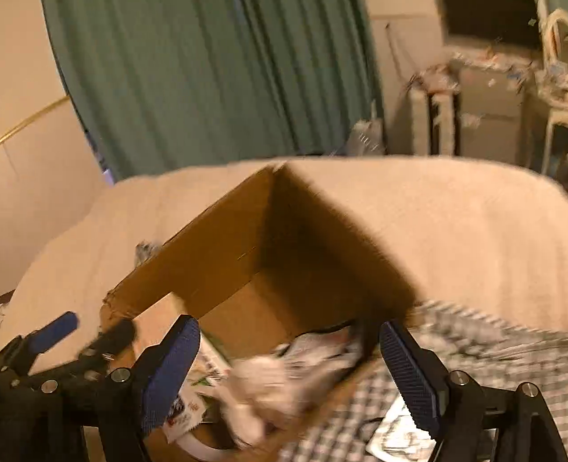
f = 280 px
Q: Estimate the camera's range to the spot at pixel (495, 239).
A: Depth: 315 millimeters.
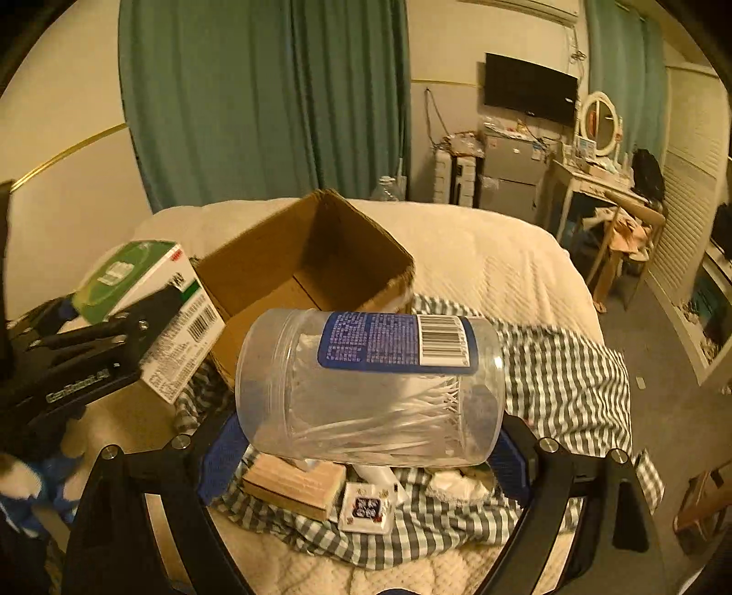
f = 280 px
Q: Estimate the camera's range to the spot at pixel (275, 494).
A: Depth: 246 millimeters.
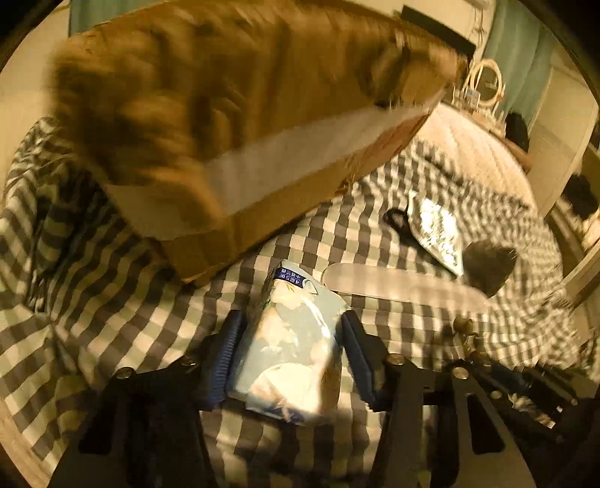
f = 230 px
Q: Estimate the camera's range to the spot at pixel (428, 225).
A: Depth: 181 millimeters.
